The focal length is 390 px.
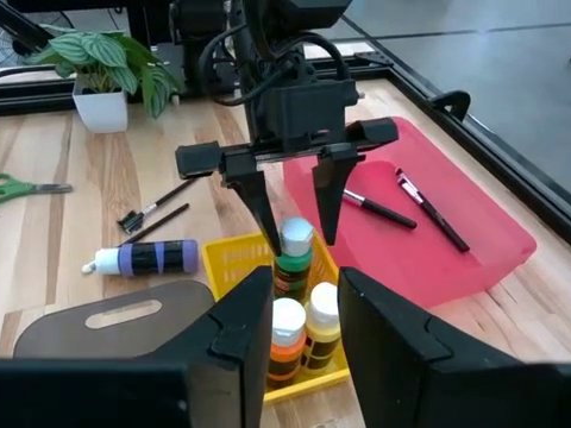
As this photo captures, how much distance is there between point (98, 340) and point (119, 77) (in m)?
0.35

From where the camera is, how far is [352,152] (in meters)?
0.31

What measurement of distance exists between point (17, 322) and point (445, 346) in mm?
405

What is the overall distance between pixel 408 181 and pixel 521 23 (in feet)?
14.56

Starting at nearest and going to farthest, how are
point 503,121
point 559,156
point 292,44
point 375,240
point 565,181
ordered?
1. point 292,44
2. point 375,240
3. point 565,181
4. point 559,156
5. point 503,121

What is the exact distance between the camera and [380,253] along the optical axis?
449 millimetres

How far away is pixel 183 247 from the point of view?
1.278 feet

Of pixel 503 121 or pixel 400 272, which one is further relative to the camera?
pixel 503 121

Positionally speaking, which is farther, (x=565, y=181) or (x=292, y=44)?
(x=565, y=181)

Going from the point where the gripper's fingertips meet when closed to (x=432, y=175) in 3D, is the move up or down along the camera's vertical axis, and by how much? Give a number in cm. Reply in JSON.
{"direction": "up", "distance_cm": 6.9}

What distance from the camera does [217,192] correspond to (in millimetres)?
502

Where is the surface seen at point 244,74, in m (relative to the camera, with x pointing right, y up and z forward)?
(-0.033, 0.112, 0.310)

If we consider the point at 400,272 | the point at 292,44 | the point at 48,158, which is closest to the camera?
the point at 292,44

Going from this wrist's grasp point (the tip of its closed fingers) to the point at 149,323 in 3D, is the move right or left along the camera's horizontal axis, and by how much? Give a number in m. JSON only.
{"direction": "left", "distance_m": 0.118}

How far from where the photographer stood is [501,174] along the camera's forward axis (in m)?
0.56

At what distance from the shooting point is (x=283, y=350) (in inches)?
10.59

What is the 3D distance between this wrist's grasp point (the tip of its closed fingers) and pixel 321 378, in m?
0.20

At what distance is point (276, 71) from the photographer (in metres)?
0.29

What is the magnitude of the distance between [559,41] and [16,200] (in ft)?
14.79

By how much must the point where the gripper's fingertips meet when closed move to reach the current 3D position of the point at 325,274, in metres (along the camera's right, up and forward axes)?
(0.031, -0.037, 0.254)

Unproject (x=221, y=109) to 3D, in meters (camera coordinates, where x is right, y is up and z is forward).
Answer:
(-0.108, 0.177, 0.653)

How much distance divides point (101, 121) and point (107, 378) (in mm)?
604

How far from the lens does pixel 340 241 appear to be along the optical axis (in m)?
0.39

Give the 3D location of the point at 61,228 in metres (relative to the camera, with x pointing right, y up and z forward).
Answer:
(-0.259, -0.017, 0.435)

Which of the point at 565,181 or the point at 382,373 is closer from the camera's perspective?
the point at 382,373

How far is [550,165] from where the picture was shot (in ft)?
7.36

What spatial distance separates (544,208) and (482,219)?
0.13 metres
